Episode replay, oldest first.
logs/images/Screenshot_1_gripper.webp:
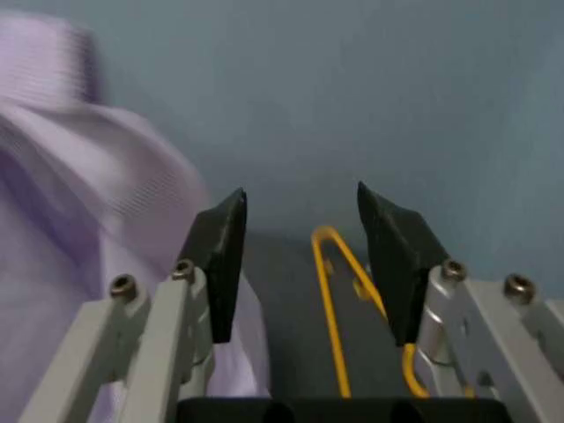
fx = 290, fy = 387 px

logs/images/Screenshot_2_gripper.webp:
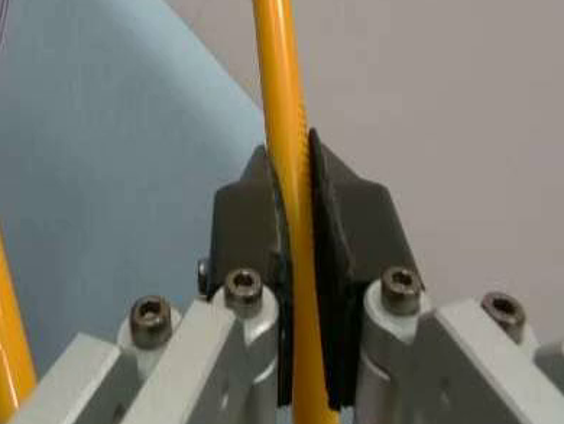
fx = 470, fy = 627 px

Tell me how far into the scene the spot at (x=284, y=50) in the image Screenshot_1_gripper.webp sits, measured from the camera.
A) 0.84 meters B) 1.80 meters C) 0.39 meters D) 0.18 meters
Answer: C) 0.39 meters
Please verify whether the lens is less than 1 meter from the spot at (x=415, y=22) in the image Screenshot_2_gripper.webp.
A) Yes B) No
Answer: A) Yes
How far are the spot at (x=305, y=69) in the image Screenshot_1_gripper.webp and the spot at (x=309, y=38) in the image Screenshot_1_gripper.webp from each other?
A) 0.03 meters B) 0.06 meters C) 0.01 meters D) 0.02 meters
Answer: A) 0.03 meters
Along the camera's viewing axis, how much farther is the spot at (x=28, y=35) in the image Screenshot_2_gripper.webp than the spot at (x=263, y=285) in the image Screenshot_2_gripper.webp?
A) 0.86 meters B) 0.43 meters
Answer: B) 0.43 meters
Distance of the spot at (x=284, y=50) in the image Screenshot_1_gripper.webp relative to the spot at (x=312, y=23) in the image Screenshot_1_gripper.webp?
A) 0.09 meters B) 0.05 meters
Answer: B) 0.05 meters
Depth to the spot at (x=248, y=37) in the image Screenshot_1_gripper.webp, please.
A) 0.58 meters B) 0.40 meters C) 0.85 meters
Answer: B) 0.40 meters
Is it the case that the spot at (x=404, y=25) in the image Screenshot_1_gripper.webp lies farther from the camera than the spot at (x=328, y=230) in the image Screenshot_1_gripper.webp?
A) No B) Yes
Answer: A) No
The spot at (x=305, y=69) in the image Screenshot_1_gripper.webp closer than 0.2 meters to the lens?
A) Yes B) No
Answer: B) No
